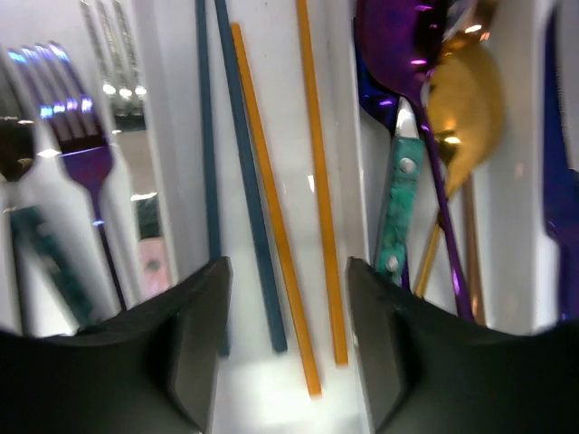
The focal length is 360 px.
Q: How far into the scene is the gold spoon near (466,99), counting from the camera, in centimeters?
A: Depth: 16.2 centimeters.
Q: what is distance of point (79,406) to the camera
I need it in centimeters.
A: Estimated at 5.2 centimeters.
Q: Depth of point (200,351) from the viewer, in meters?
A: Maybe 0.105 meters.
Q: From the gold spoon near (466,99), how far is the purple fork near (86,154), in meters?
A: 0.175 meters
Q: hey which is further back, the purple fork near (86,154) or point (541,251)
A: Point (541,251) sits farther back.
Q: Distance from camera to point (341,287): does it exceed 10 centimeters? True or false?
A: true
